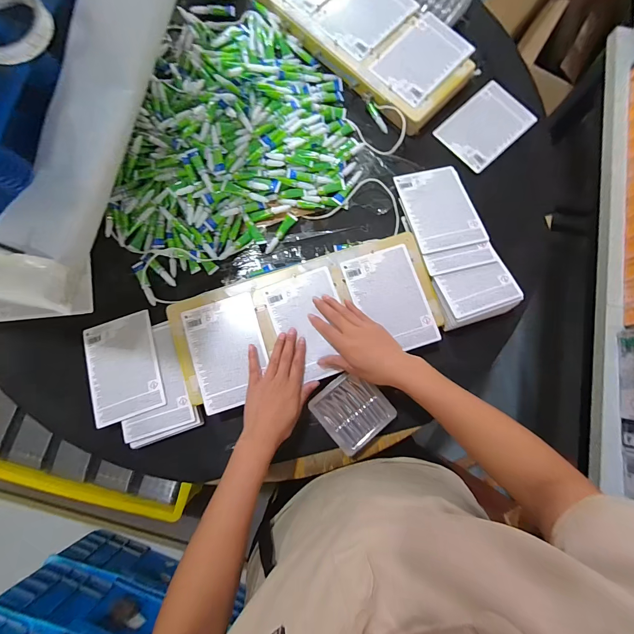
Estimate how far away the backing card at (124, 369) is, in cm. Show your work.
Opposite edges: (113, 320), (132, 416)
Real size: about 16.4 cm
Size in the image = sqrt((132 - 113)^2 + (416 - 320)^2) = 98 px
Focal length: about 330 px
Distance from the camera = focal length * real size / size in the image = 330 * 16.4 / 98 = 55.2 cm
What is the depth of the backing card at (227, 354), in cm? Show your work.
Opposite edges: (214, 302), (242, 405)
Real size: about 16.9 cm
Size in the image = sqrt((242 - 214)^2 + (405 - 302)^2) = 107 px
Distance from the camera = focal length * real size / size in the image = 330 * 16.9 / 107 = 52.1 cm
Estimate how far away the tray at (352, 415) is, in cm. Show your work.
Opposite edges: (328, 383), (375, 437)
Real size: about 11.3 cm
Size in the image = sqrt((375 - 328)^2 + (437 - 383)^2) = 72 px
Distance from the camera = focal length * real size / size in the image = 330 * 11.3 / 72 = 51.8 cm
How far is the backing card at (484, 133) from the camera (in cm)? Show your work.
Opposite edges: (454, 154), (515, 99)
Real size: about 15.7 cm
Size in the image = sqrt((515 - 454)^2 + (154 - 99)^2) = 82 px
Distance from the camera = focal length * real size / size in the image = 330 * 15.7 / 82 = 63.2 cm
